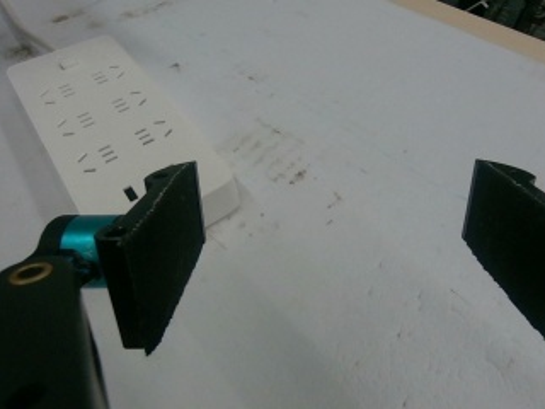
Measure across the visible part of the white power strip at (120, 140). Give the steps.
True span: about 8.3 cm
Opposite edges: (60, 172), (176, 111)
Span in pixels = sqrt((176 - 60)^2 + (172 - 111)^2) = 131 px
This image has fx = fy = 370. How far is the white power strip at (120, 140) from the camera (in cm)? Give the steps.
Distance from the camera = focal length * true span / span in pixels = 370 * 8.3 / 131 = 23.4 cm
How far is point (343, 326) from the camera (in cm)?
20.1
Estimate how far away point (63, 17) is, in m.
0.40
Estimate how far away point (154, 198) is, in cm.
8.7
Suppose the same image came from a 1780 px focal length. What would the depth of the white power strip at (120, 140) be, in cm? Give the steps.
Distance from the camera = focal length * true span / span in pixels = 1780 * 8.3 / 131 = 112.8 cm
